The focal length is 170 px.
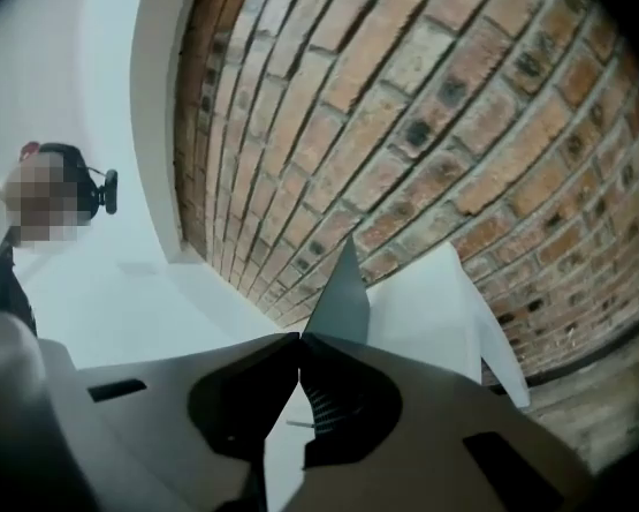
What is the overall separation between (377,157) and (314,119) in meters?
0.116

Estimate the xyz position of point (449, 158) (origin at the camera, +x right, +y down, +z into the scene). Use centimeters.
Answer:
(18.1, -13.1, 19.2)

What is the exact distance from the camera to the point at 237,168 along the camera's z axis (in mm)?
358

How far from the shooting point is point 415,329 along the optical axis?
205mm

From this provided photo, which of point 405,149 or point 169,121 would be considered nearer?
point 405,149

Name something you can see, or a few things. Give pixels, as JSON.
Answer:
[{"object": "dark grey cover", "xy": [342, 302]}]

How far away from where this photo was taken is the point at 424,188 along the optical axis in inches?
9.12

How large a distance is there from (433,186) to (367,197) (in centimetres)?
10.4

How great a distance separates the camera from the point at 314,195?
12.59 inches

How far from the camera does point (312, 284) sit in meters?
0.487

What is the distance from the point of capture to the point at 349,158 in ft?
0.832

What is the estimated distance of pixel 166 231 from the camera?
22.24 inches

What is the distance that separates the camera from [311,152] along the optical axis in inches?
10.70

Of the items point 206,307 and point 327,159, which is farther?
point 206,307

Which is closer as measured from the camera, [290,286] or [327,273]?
[327,273]

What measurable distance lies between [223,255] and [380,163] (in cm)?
64.7

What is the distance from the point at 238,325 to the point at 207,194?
1.978 feet

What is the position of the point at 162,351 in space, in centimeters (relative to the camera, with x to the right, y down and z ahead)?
(-76.7, 48.5, 61.2)
